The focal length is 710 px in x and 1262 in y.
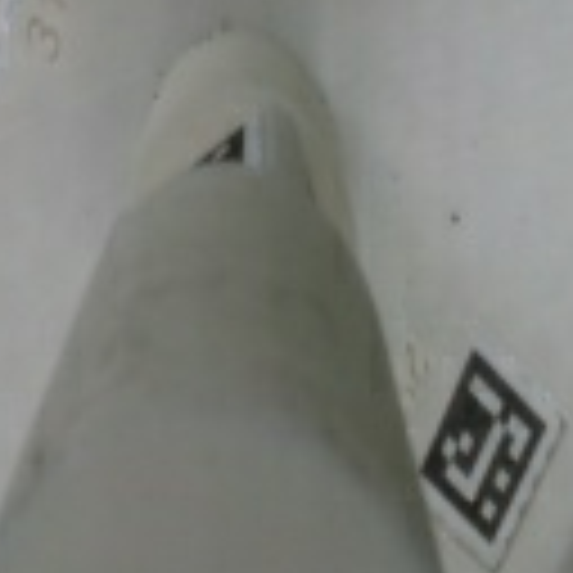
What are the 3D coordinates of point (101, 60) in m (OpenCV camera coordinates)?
(-0.036, -0.025, 0.138)

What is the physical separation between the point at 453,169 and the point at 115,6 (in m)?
0.07

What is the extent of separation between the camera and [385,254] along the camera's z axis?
0.15 m

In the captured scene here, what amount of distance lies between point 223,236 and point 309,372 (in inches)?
0.63

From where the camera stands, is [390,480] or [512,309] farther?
[512,309]

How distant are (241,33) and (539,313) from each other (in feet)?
0.24

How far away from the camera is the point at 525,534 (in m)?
0.17

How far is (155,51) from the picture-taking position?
13.8 cm

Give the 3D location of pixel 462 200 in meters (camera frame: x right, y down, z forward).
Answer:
(0.036, -0.010, 0.149)

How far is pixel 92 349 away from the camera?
0.199 ft

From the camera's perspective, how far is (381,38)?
0.461 ft

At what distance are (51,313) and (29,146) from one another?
0.80 inches

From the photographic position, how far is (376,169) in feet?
0.48

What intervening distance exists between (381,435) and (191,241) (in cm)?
2.1

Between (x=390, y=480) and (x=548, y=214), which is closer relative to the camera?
(x=390, y=480)

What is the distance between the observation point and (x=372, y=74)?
0.466 feet

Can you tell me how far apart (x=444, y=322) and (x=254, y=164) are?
7.7cm

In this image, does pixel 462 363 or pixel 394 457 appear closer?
pixel 394 457

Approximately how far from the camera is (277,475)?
4.9 cm

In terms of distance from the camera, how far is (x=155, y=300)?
61 millimetres

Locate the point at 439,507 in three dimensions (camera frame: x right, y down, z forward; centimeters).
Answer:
(3.5, 2.8, 16.4)
